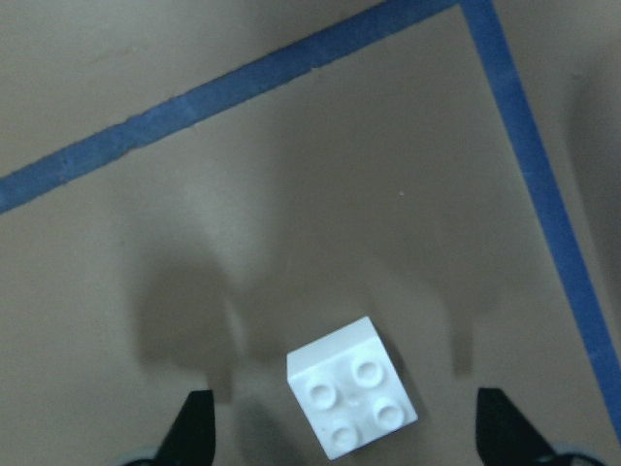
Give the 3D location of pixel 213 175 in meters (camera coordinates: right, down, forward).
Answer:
(-0.034, -0.019, 0.152)

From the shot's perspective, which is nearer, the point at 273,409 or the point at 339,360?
the point at 339,360

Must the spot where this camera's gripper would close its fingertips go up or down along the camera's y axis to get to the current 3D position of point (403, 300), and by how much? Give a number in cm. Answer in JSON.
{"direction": "up", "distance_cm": 3.4}

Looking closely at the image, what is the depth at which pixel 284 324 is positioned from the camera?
161 mm

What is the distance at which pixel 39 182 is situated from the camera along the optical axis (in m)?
0.15

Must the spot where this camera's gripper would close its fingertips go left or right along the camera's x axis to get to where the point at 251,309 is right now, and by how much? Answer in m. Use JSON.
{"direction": "left", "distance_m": 0.034}

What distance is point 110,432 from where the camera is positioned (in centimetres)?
16.4

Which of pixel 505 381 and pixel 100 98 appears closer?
pixel 100 98

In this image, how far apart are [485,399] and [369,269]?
0.06 meters

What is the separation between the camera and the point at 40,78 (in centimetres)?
14.5

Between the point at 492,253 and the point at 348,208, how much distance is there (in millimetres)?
54

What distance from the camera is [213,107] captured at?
0.488ft

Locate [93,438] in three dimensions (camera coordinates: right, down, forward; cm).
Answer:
(-8.1, 7.5, 16.4)

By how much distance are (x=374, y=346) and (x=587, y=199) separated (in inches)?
3.65

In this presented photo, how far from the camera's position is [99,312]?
157mm

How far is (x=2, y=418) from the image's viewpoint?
0.16 metres

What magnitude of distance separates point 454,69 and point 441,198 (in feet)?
0.14

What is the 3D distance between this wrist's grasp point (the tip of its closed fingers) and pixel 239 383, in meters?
0.04

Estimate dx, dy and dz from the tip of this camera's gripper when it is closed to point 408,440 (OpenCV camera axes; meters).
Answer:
(0.024, 0.020, 0.009)

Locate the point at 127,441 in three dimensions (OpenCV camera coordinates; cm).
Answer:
(-6.9, 7.7, 16.5)

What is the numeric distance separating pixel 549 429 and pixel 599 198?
0.09m

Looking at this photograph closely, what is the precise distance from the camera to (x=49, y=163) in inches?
5.88

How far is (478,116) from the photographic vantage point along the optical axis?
0.15 meters

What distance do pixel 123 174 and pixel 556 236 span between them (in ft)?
0.50
